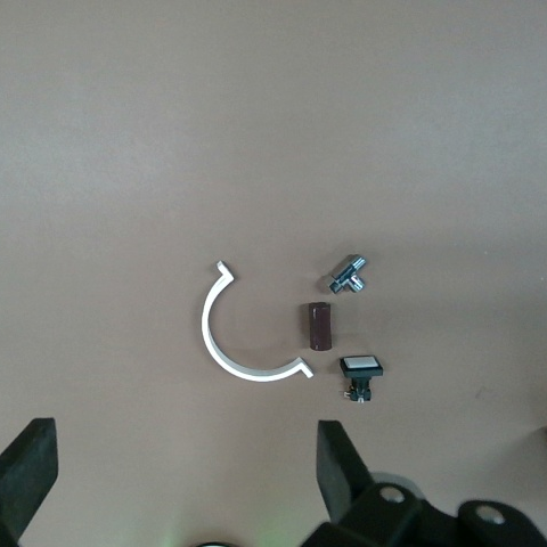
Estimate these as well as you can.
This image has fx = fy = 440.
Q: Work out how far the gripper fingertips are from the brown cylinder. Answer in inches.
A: 17.6 inches
